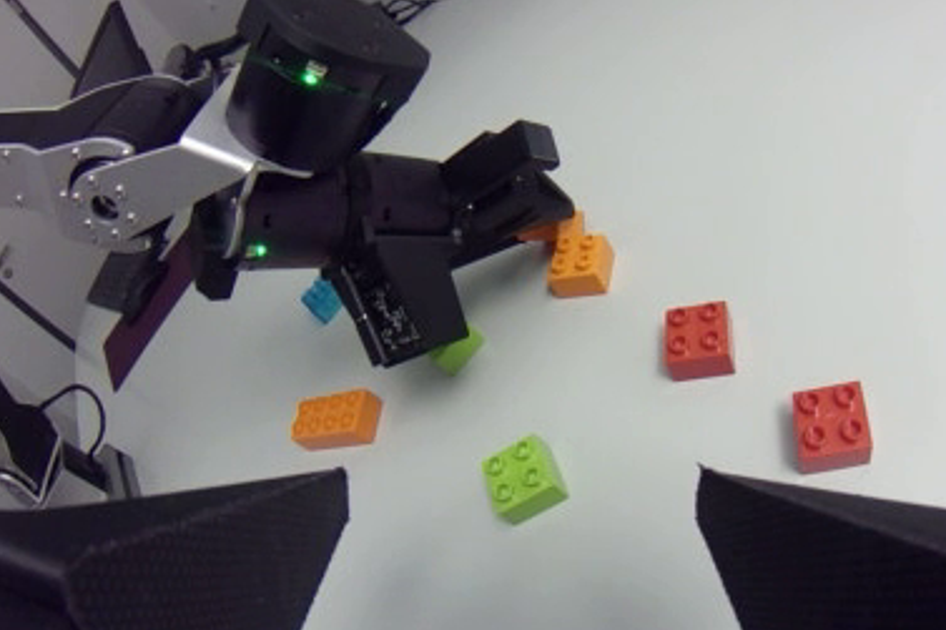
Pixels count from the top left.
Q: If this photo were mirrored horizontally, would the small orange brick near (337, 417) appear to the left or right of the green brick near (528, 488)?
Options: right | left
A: right
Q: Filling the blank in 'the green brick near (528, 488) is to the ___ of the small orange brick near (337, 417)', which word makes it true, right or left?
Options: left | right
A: right
